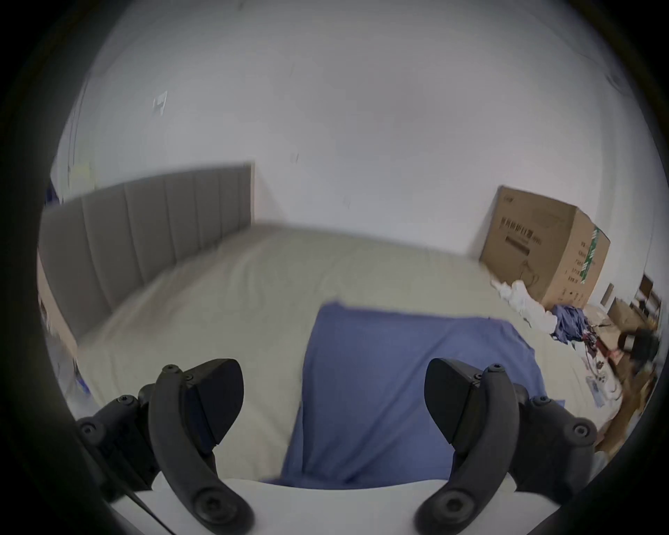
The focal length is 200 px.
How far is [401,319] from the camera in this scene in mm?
500

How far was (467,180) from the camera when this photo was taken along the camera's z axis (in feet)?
2.972

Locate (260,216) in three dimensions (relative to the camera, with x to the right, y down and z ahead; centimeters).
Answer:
(-48.6, -33.8, 119.7)

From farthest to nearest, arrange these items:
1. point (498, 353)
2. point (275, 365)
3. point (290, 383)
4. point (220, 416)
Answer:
point (498, 353) > point (275, 365) > point (290, 383) > point (220, 416)

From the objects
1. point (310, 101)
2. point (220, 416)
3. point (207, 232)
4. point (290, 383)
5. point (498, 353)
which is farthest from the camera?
point (310, 101)

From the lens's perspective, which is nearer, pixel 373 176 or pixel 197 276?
pixel 197 276

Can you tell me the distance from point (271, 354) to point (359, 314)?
24.5 centimetres

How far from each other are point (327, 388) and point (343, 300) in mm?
271

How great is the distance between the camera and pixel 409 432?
0.775 ft

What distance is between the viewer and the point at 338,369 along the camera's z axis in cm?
35.0

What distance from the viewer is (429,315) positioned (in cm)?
52.5

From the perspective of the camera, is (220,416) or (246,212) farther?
(246,212)

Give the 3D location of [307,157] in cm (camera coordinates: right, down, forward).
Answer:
(-15.6, -62.9, 100.2)

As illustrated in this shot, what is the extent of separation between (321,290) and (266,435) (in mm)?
416

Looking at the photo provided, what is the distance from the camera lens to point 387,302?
565 mm

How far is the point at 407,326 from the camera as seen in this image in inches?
18.76

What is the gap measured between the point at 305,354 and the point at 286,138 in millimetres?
1116

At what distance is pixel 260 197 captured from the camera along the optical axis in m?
1.143

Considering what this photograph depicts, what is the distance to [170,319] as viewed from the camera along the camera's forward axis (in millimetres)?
375

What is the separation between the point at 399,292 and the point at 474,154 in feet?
3.153

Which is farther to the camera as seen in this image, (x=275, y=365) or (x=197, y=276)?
(x=197, y=276)

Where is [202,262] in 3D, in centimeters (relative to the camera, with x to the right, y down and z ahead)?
(-50.1, -2.2, 64.0)

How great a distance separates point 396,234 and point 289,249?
2.105ft
